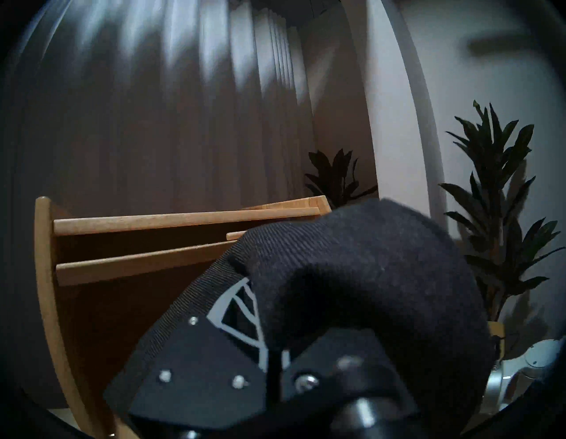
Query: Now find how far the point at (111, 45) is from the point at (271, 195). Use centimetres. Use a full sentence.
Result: The distance of the point at (271, 195) from the point at (111, 45) is about 121 cm.
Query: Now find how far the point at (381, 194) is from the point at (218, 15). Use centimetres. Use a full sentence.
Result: The distance of the point at (218, 15) from the point at (381, 194) is about 166 cm.
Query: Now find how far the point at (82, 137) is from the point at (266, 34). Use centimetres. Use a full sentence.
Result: The distance of the point at (266, 34) from the point at (82, 137) is about 160 cm.
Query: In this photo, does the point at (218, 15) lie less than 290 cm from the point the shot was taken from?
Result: Yes.
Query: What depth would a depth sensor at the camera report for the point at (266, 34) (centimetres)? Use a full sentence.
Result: The estimated depth of the point at (266, 34) from the camera is 157 cm.
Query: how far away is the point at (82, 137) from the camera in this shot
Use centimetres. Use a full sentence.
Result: The depth of the point at (82, 137) is 75 cm.
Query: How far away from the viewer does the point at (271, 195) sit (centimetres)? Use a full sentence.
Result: Looking through the camera, the point at (271, 195) is about 140 cm away.
